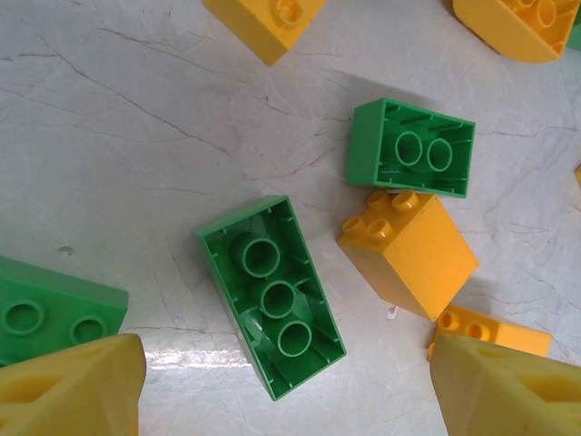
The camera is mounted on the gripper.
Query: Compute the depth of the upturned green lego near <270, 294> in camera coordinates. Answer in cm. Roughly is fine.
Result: Its depth is about 13cm.
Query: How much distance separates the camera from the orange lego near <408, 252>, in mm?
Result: Close to 128mm.
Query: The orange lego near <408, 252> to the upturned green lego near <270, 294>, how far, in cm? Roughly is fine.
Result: The distance is about 5cm.
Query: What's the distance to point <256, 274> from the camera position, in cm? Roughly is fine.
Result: About 12cm from the camera.
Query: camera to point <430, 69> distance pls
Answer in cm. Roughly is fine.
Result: Looks like 16cm.
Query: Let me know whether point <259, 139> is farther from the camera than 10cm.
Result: Yes.
